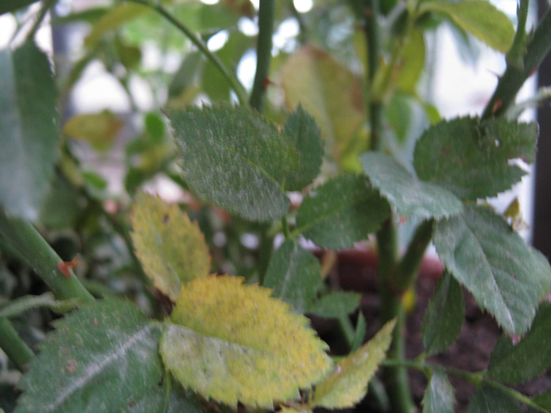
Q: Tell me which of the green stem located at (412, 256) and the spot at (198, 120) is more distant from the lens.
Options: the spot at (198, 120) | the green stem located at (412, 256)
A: the green stem located at (412, 256)
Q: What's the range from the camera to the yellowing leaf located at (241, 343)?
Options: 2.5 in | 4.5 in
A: 4.5 in
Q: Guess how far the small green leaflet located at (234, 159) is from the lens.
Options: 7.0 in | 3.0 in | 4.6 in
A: 4.6 in
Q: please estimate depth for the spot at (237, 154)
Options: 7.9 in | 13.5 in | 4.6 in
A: 4.6 in
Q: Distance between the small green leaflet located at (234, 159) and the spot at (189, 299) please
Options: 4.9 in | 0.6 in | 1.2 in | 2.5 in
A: 1.2 in
